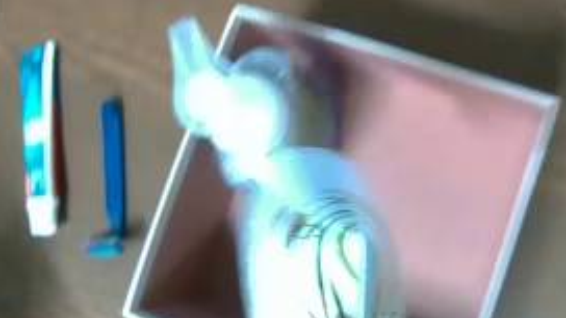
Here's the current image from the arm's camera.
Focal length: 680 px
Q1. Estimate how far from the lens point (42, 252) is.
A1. Point (42, 252) appears at a camera distance of 53.0 cm.

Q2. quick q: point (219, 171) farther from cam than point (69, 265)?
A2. no

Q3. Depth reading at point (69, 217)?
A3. Relative to the camera, point (69, 217) sits at a depth of 52.6 cm.

